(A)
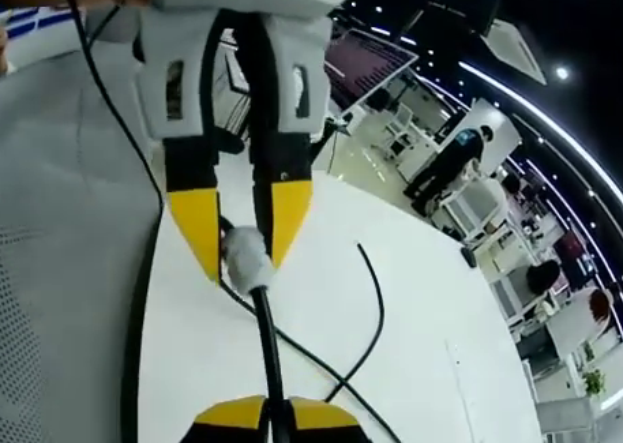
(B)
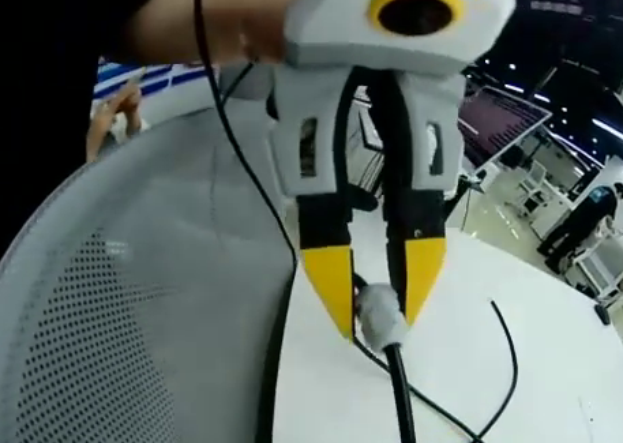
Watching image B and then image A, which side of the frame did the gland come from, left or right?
right
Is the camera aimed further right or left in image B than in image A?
left
